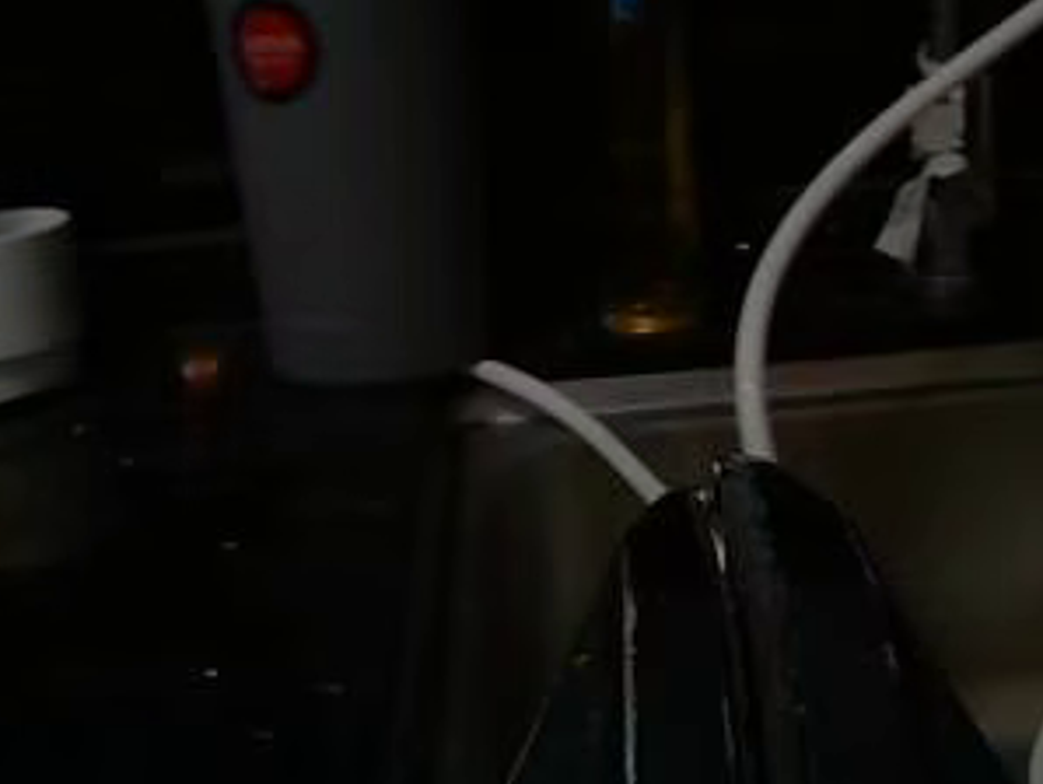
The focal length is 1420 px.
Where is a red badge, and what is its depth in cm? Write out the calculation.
Pixel: (278, 54)
Edge pixels: (274, 1), (274, 99)
Apparent span = 99 − 1 = 98 px
Real span ≈ 4.1 cm
Depth = focal length × real span / apparent span = 1420 × 4.1 / 98 = 59.4 cm
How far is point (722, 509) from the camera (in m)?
0.10
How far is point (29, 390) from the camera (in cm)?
65.6
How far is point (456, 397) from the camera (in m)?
0.67
